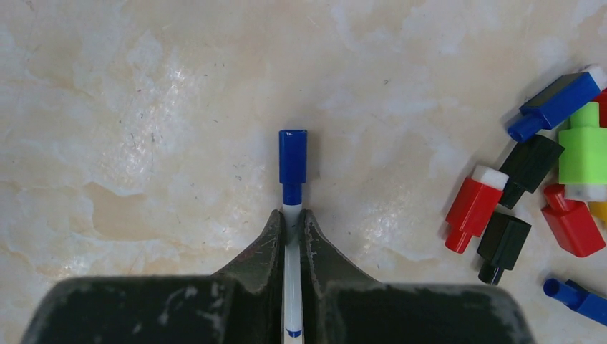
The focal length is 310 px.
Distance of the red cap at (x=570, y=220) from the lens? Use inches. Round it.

5 in, roughly.

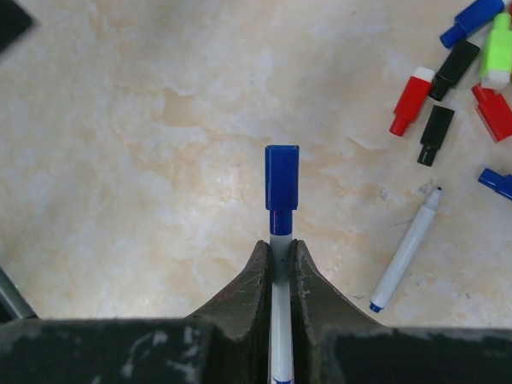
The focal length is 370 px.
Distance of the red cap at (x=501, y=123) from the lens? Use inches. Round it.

8 in, roughly.

